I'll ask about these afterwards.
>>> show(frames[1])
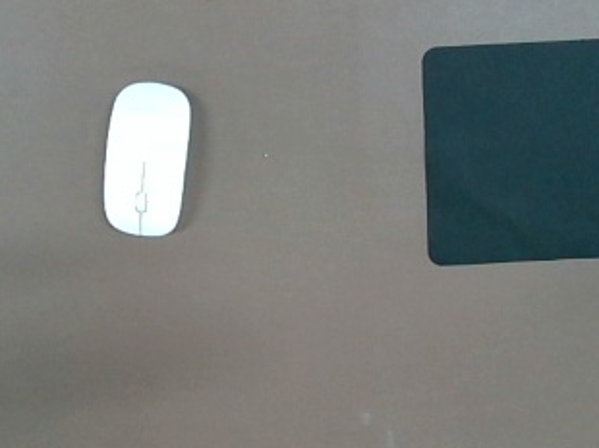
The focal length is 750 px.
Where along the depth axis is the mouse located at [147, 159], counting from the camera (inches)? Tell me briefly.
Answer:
Its depth is about 21.5 in.
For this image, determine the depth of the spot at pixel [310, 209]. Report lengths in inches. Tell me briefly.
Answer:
22.2 in, roughly.
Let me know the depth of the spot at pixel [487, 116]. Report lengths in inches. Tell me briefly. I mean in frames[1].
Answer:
21.8 in from the camera.
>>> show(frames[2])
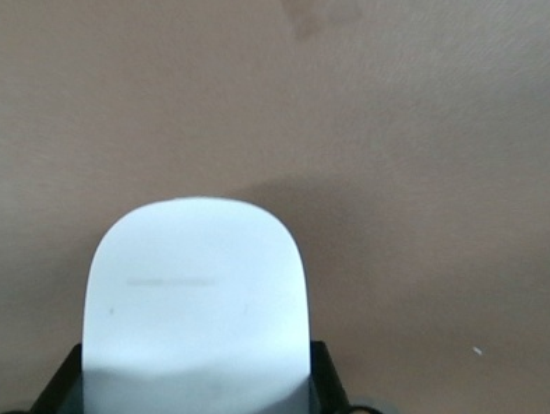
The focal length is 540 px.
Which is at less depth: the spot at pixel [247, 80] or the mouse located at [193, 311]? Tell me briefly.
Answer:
The mouse located at [193, 311], by the look of it.
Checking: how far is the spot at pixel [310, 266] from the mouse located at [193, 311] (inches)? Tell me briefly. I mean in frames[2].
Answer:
roughly 2.4 in
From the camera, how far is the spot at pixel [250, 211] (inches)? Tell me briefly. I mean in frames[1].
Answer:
Estimated at 22.1 in.
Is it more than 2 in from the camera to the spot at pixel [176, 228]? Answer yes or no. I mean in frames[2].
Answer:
Yes.
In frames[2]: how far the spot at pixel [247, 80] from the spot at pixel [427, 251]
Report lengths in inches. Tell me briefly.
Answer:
Approximately 3.3 in.
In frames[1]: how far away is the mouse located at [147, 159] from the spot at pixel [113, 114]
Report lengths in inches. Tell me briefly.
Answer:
They're about 1.6 in apart.
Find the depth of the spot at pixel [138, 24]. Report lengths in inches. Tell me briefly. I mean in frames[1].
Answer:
Depth: 21.0 in.
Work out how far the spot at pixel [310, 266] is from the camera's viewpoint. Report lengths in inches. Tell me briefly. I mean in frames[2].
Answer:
7.3 in from the camera.
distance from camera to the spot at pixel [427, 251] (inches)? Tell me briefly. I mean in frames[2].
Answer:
About 7.4 in from the camera.
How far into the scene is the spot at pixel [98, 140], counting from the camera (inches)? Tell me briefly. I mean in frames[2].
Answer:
Estimated at 7.1 in.
